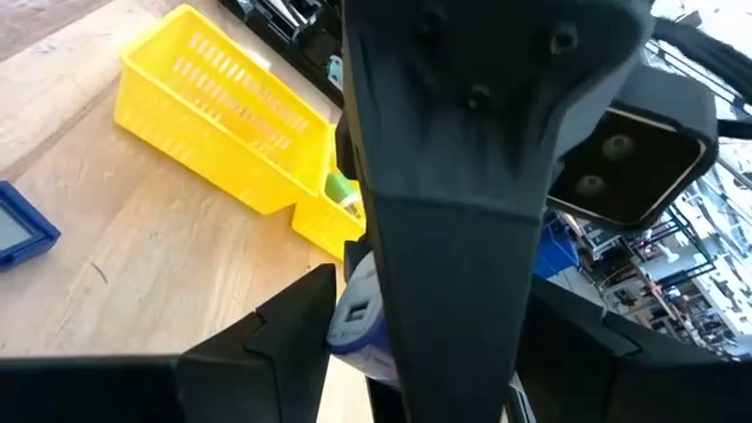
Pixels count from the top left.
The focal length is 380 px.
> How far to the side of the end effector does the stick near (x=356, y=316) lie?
15 mm left
